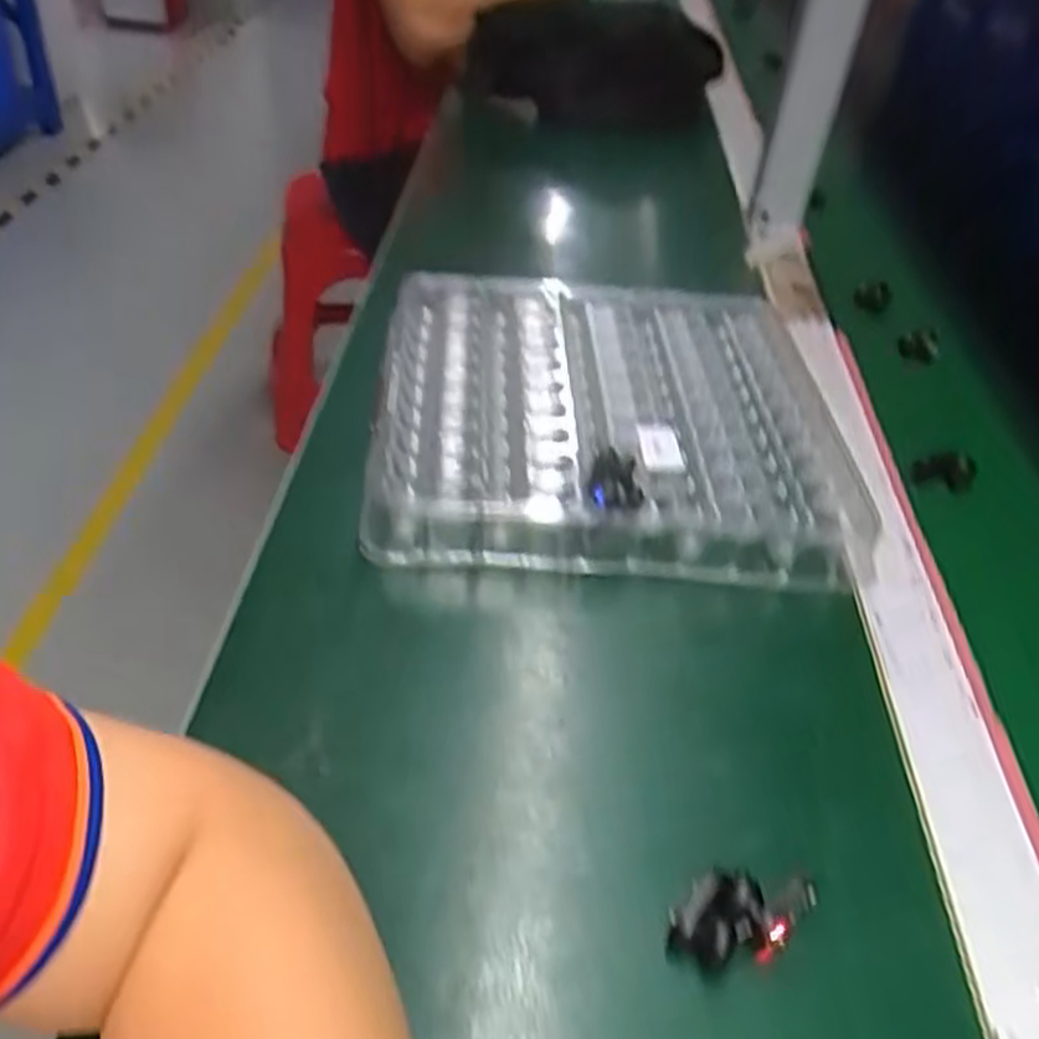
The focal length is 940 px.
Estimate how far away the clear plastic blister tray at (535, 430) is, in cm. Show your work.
Opposite edges: (364, 489), (879, 518)
Real size: about 31.4 cm
Apparent size = sqrt((879 - 364)^2 + (518 - 489)^2) = 516 px
Distance from the camera = focal length * real size / apparent size = 940 * 31.4 / 516 = 57.2 cm
